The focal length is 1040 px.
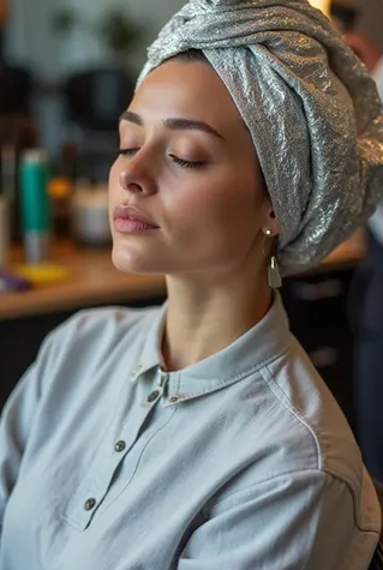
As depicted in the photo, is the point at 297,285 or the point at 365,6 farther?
the point at 365,6

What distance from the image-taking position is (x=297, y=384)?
102cm

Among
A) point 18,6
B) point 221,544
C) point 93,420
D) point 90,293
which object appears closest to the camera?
point 221,544

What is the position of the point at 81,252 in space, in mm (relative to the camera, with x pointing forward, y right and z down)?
(2114, -224, -66)

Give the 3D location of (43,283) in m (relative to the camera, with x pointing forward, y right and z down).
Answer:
(1.89, -0.27, 0.00)

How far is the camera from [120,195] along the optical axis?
39.9 inches

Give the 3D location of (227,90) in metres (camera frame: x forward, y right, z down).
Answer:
(0.98, 0.03, -0.18)

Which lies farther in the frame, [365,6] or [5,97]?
[365,6]

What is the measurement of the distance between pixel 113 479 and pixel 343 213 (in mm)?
353

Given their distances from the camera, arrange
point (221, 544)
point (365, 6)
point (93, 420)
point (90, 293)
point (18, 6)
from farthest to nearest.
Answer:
1. point (365, 6)
2. point (18, 6)
3. point (90, 293)
4. point (93, 420)
5. point (221, 544)

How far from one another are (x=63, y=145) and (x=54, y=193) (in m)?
0.12

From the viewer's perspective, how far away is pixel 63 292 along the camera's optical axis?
1.84m

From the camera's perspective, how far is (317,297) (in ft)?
7.05

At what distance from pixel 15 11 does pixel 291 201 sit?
137 centimetres

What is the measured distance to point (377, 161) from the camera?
3.51 ft

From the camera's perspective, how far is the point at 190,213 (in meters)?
0.99

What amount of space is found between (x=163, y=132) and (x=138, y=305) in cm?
93

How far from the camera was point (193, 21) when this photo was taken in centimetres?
100

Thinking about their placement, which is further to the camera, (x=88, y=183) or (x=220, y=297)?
(x=88, y=183)

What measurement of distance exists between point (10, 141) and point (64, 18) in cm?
34

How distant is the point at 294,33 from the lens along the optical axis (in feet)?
3.22

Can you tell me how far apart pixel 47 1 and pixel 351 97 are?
51.5 inches

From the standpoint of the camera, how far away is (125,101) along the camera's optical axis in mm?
2185
